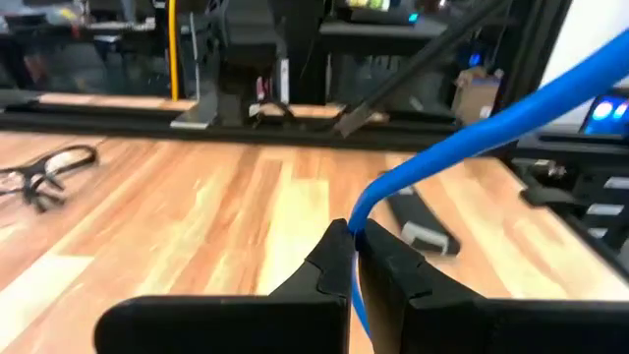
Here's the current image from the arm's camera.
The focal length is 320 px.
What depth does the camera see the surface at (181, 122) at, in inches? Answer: 16.7 inches.
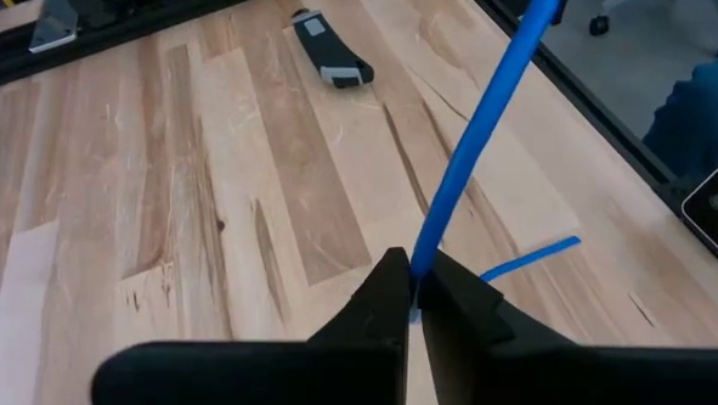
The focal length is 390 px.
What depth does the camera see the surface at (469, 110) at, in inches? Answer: 12.0 inches.
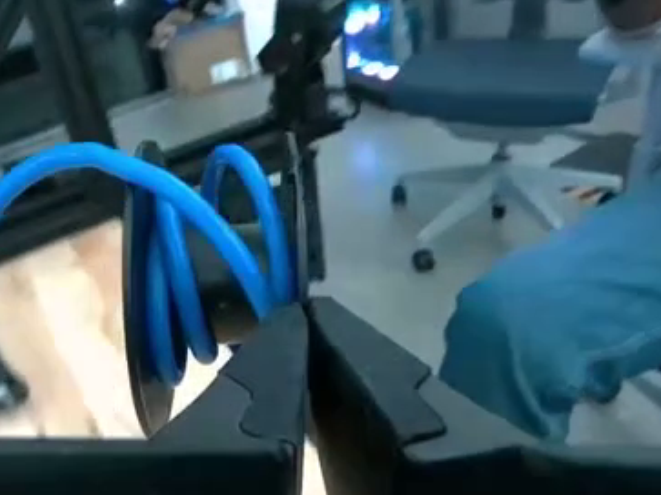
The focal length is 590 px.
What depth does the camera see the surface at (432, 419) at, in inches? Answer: 2.5 inches.
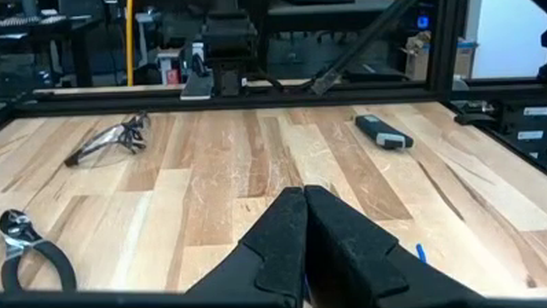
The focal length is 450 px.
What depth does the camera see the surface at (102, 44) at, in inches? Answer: 97.0 inches.
